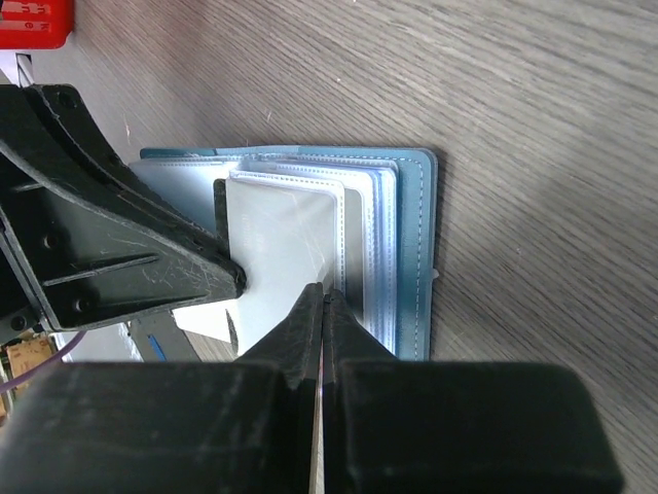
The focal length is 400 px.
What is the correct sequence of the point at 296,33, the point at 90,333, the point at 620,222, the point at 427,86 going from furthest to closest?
the point at 90,333 > the point at 296,33 > the point at 427,86 > the point at 620,222

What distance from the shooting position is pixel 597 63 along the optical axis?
90 millimetres

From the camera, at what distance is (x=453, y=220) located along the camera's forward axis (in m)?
0.12

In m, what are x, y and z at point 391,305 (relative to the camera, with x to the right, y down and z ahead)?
(0.020, 0.019, 0.134)

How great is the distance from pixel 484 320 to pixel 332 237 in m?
0.06

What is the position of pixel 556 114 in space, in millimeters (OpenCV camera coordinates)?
(55, -32, 97)

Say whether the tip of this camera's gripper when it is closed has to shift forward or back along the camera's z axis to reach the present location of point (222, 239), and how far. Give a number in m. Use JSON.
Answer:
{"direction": "forward", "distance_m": 0.019}

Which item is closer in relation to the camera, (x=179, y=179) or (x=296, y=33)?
(x=296, y=33)

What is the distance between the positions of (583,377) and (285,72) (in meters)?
0.15

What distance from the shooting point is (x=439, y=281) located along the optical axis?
0.13m

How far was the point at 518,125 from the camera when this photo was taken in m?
0.10

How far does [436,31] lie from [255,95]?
0.09m

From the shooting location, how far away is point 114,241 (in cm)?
16.5

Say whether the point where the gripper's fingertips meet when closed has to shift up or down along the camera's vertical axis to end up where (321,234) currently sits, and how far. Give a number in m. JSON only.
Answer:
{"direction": "up", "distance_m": 0.022}

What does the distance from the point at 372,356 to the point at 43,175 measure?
140mm

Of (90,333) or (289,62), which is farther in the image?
(90,333)

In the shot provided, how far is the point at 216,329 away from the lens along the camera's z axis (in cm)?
20.1

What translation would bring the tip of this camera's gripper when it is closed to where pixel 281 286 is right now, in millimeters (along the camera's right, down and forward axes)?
(-17, -2, 13)

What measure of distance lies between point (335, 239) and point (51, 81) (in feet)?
1.57

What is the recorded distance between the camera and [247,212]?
0.16 meters

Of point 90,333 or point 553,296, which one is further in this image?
point 90,333

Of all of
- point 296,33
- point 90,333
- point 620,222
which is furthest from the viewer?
point 90,333

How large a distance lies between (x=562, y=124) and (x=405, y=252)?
0.182ft

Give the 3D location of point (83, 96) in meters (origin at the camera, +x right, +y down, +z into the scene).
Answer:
(-0.231, -0.141, 0.373)

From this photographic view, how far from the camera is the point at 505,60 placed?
0.10m

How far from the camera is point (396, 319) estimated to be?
0.446 ft

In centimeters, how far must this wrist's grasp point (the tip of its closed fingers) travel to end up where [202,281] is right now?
5.4
